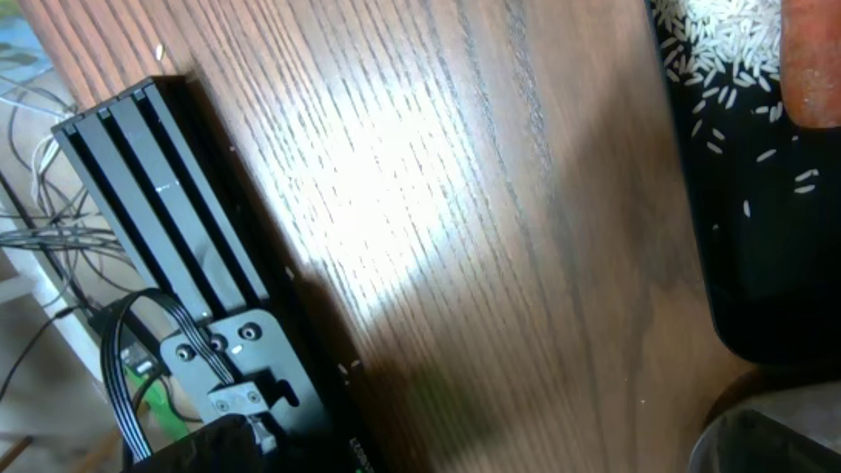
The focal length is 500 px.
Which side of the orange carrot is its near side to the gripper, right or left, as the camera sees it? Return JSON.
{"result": "left"}
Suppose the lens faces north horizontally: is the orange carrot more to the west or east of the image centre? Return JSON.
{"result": "east"}
